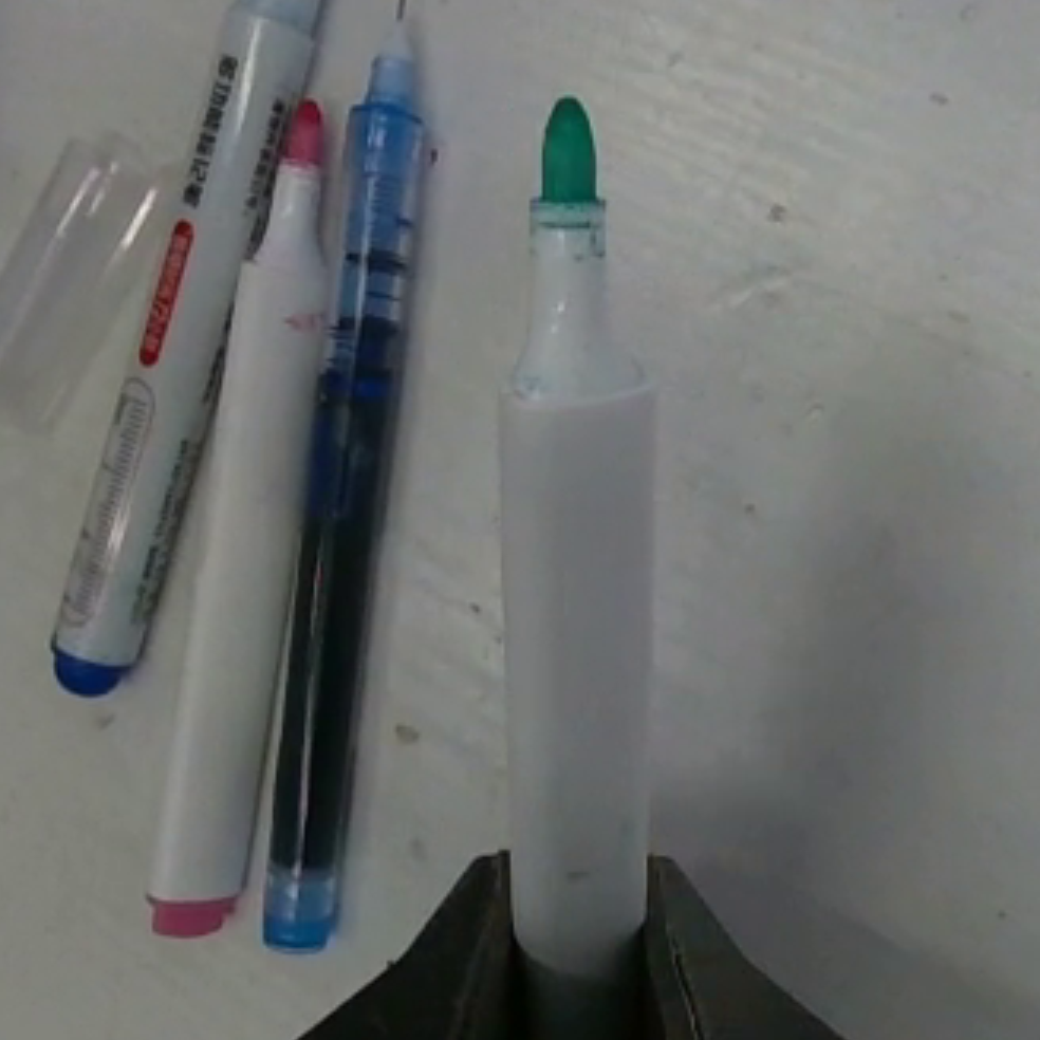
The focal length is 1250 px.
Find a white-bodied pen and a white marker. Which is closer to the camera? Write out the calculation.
White-bodied pen: pixel (581, 401), depth: about 8.9 cm
White marker: pixel (258, 461), depth: about 15.9 cm
Compare the depths: 8.9 < 15.9
Answer: white-bodied pen
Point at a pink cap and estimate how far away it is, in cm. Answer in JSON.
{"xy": [179, 921], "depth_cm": 17.4}
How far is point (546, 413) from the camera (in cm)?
9.0
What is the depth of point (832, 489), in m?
0.144
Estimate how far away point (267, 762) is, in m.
0.174
